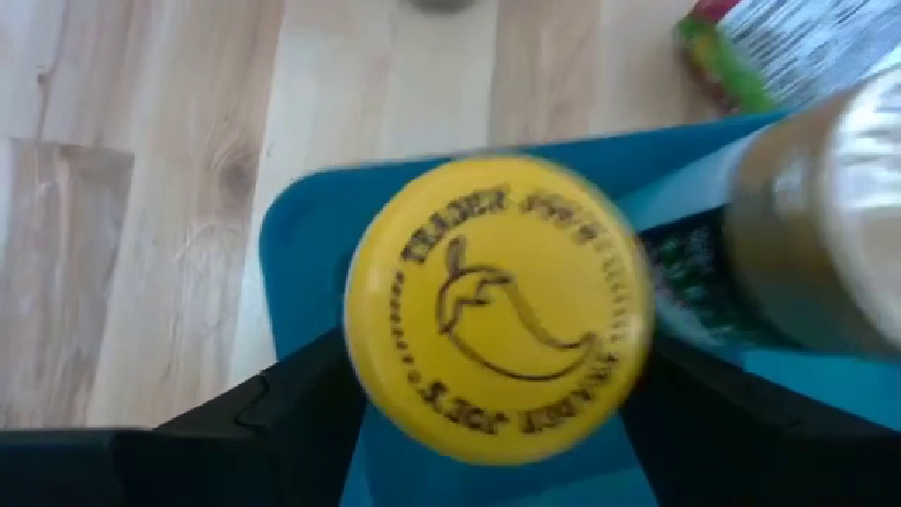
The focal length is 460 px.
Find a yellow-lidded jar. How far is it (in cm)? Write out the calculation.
Pixel: (499, 303)
Edges: (378, 216), (620, 403)
Apparent size = sqrt((620 - 378)**2 + (403 - 216)**2) = 306 px
Physical size ~ 4.9 cm
Depth = focal length * physical size / apparent size = 460 * 4.9 / 306 = 7.4 cm
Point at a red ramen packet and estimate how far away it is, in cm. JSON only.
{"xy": [775, 51], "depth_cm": 17.4}
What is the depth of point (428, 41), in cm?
19.1
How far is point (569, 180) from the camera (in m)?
0.07
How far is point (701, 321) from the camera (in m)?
0.12
